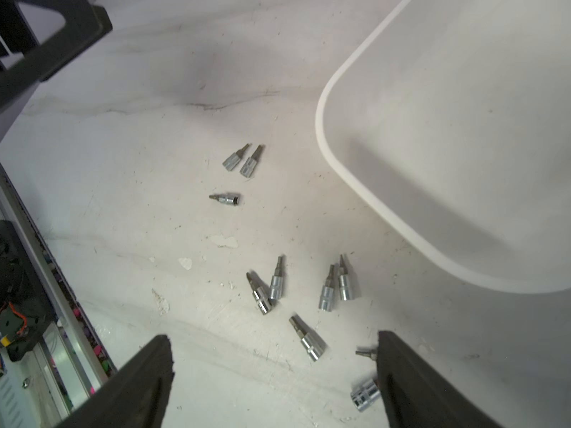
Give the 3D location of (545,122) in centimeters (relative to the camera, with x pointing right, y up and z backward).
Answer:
(18.6, 6.2, -18.3)

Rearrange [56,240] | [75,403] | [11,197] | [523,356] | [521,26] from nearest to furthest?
1. [523,356]
2. [521,26]
3. [75,403]
4. [56,240]
5. [11,197]

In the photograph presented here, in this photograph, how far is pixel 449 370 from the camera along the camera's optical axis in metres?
0.171

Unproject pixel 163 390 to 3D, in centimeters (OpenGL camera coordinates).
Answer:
(-4.6, -6.1, -8.8)

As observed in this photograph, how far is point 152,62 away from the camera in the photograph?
0.334 meters

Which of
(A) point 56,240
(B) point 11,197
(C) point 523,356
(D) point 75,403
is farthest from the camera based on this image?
(B) point 11,197

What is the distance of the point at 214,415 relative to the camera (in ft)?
0.681

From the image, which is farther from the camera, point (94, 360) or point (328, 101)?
point (94, 360)

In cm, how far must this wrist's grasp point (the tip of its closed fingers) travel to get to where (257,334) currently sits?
12.8

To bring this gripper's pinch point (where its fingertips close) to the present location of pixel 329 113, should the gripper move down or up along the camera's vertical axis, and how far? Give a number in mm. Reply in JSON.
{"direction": "up", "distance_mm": 116}

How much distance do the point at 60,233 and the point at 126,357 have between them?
199 millimetres

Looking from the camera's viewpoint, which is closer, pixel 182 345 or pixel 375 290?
pixel 375 290

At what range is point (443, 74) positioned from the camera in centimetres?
20.9

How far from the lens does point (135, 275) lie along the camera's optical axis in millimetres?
262

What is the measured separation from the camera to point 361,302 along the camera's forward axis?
0.194 metres

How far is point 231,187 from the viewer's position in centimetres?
25.1

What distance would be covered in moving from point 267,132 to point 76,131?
0.326m

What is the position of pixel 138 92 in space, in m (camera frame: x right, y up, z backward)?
(-0.212, 0.162, -0.329)

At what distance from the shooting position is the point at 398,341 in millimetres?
89

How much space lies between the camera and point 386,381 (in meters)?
0.091

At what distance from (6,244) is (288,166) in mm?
415

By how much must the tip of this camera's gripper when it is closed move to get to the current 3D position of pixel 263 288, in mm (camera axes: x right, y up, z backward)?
(-16, -14, -123)

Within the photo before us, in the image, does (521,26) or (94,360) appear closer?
(521,26)

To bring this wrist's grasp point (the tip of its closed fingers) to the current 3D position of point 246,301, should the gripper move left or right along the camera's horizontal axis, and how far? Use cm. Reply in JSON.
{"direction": "left", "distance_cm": 3.2}

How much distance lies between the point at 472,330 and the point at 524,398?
40 millimetres

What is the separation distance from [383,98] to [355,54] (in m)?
0.062

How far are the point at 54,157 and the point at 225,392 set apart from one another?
0.415 meters
